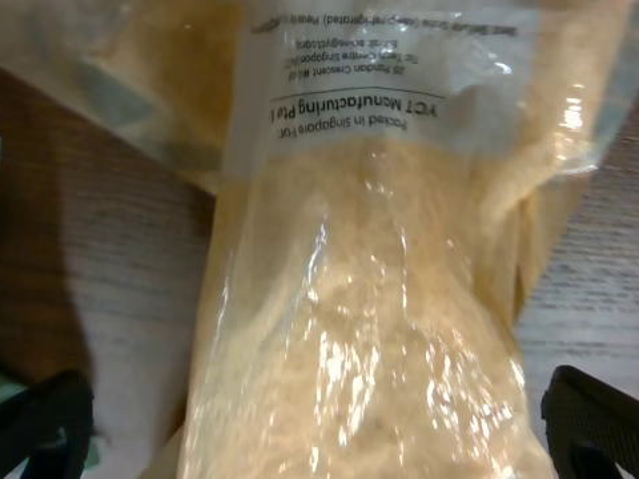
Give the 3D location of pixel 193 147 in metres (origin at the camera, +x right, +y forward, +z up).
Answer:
(-0.032, 0.112, 0.024)

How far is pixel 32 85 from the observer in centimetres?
10.5

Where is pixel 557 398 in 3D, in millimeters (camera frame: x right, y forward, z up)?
(48, 84, -32)

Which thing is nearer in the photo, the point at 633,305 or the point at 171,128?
the point at 171,128

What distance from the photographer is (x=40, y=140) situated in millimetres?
110

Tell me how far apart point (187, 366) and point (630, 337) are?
0.489ft

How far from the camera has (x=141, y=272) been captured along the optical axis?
127 mm

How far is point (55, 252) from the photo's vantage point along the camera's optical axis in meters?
0.124

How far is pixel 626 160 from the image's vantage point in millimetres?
115

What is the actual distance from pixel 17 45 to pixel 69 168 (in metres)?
0.029

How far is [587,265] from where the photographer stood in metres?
0.129

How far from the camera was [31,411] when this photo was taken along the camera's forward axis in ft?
0.237

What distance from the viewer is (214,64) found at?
0.103 meters

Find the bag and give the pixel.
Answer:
[360,266]

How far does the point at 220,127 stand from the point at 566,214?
99mm

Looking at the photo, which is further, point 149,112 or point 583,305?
point 583,305
